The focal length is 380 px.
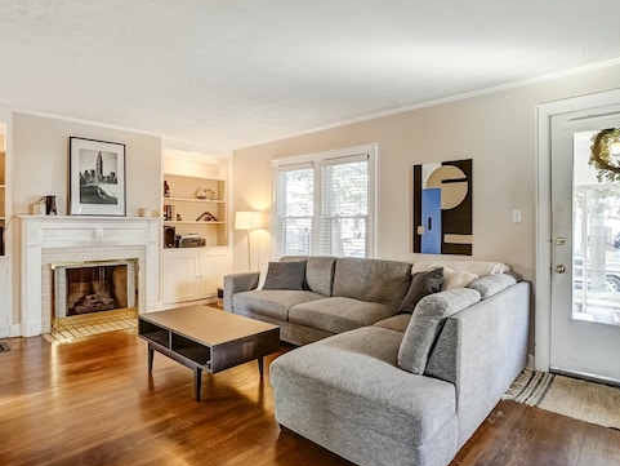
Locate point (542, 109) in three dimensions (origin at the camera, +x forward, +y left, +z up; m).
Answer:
(3.06, -1.95, 1.04)

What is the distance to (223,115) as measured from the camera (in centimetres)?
436

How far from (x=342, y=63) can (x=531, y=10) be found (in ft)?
4.31

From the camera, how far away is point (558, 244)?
3025mm

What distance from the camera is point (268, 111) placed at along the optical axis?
419cm

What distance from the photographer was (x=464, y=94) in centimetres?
350

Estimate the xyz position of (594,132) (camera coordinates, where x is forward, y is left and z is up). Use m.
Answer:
(2.85, -2.24, 0.79)

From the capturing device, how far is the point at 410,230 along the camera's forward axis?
3977 millimetres

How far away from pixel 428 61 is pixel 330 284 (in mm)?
2432

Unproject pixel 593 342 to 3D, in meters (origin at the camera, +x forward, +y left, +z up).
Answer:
(2.88, -2.20, -0.84)

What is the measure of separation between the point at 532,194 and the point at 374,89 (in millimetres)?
1660

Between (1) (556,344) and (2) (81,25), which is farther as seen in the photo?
(1) (556,344)

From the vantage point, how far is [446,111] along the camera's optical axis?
367 centimetres

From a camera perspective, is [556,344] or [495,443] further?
[556,344]

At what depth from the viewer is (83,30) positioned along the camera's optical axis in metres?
2.47

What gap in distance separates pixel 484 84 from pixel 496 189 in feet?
3.05

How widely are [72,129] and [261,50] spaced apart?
3.21m

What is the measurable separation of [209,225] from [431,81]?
4.45 m

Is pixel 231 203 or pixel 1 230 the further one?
pixel 231 203

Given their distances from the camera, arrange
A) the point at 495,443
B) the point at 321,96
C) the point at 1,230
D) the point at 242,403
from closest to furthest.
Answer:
the point at 495,443 < the point at 242,403 < the point at 321,96 < the point at 1,230

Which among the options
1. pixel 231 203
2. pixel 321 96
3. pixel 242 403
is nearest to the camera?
pixel 242 403

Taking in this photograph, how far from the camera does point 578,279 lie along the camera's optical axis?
2.95 m

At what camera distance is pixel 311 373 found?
6.80 feet
